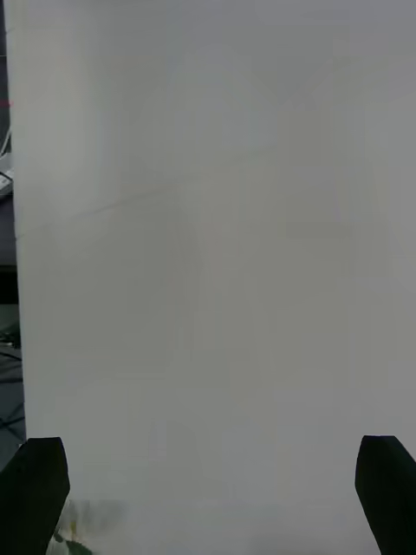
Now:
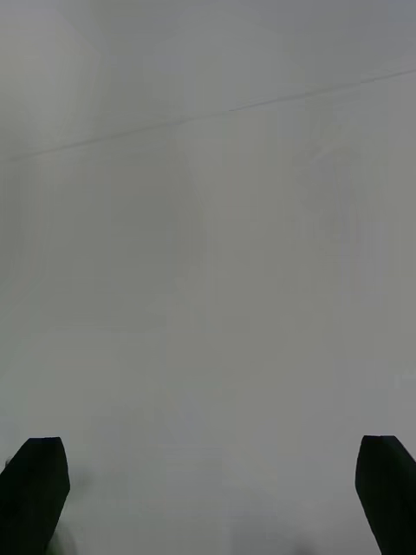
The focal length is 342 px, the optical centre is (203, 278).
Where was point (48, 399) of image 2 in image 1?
[81, 436]
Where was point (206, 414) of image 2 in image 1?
[222, 439]
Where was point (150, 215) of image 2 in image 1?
[159, 264]
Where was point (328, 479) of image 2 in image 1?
[341, 493]
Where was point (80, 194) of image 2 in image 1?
[99, 252]
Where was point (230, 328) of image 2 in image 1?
[236, 357]
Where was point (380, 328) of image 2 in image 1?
[370, 345]
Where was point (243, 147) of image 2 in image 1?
[232, 200]
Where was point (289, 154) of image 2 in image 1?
[272, 202]
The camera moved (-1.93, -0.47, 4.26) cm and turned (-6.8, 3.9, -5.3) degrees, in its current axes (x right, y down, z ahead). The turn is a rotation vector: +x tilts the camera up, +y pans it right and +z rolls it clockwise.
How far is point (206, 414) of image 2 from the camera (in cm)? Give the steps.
Match in image 1: (222, 439)
Lens distortion: small
Corrected for the turn = (222, 439) rotated by (6.8, -3.9, 5.3) degrees = (186, 392)
Disparity in y = 392 − 414 = -22 px
Pixels from centre = 392 − 278 = 114 px
Depth = (focal length × move down − pixels from centre × move ahead) / disparity = (342 × (-0.47) − 114 × 4.26) / (-22) = (-160.74 − 485.64) / (-22) = -646.38 / (-22) = 29.4 cm
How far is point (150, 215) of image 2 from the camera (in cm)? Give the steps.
Match in image 1: (159, 264)
Lens distortion: small
Corrected for the turn = (159, 264) rotated by (6.8, -3.9, 5.3) degrees = (138, 217)
Disparity in x = 138 − 150 = -12 px
Pixels from centre = 138 − 203 = -65 px
Depth = (focal length × move right − pixels from centre × move ahead) / disparity = (342 × (-1.93) − (-65) × 4.26) / (-12) = (-660.06 − (-276.9)) / (-12) = -383.16 / (-12) = 31.9 cm
